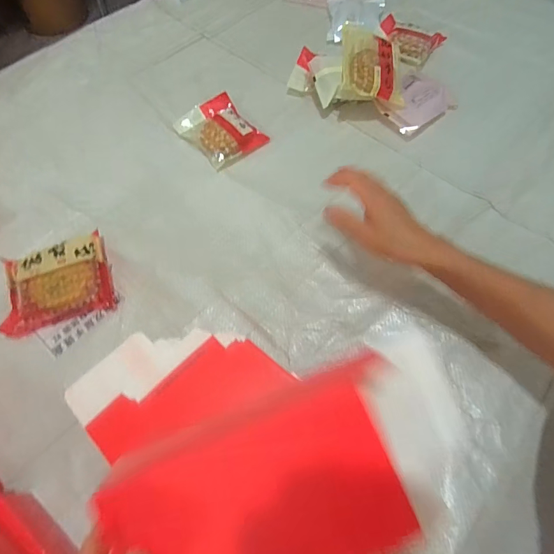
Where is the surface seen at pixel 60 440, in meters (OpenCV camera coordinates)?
(-0.222, 0.168, 0.426)

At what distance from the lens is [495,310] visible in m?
0.344

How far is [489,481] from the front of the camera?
36.8cm

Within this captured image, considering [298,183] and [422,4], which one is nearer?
[298,183]

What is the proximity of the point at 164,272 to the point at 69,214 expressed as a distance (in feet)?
0.592

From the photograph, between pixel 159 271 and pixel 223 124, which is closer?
pixel 159 271

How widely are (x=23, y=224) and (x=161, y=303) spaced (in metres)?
0.250

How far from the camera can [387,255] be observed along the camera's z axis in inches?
15.04

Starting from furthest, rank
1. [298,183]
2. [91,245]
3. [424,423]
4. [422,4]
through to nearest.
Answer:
[422,4] → [298,183] → [91,245] → [424,423]

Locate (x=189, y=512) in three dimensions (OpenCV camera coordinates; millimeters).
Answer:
(-49, 132, 230)

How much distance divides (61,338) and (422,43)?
724 mm

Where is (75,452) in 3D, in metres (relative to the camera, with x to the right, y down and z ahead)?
(-0.205, 0.178, 0.423)

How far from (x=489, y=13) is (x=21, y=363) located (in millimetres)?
960

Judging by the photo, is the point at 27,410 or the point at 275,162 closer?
the point at 27,410

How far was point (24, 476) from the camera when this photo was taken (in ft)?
1.334

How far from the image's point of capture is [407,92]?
1.985ft

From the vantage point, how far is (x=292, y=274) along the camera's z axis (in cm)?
49.1

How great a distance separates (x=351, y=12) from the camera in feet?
2.373

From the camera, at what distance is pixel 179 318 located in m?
0.480

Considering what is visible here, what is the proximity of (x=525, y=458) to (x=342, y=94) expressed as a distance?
537mm

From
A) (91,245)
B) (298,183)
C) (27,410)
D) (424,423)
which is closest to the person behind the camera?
(424,423)

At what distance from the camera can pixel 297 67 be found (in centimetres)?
65.6

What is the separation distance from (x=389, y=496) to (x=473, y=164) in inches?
19.45
